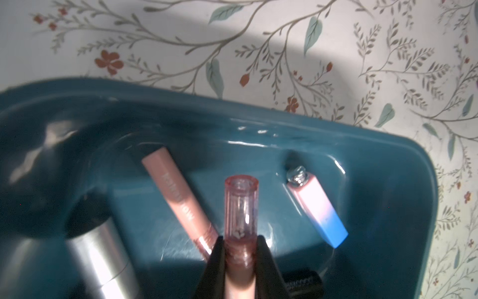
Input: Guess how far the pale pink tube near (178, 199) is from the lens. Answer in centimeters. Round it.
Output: 11 cm from the camera.
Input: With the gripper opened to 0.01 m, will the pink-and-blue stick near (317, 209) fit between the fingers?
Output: No.
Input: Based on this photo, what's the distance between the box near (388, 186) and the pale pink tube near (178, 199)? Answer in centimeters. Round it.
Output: My estimate is 15 cm.
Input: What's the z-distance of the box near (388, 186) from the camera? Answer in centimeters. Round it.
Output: 13 cm or so.
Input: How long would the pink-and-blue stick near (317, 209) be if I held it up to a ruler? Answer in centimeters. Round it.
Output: Somewhere around 8 cm.
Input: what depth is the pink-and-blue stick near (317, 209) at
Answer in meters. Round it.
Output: Roughly 0.14 m.
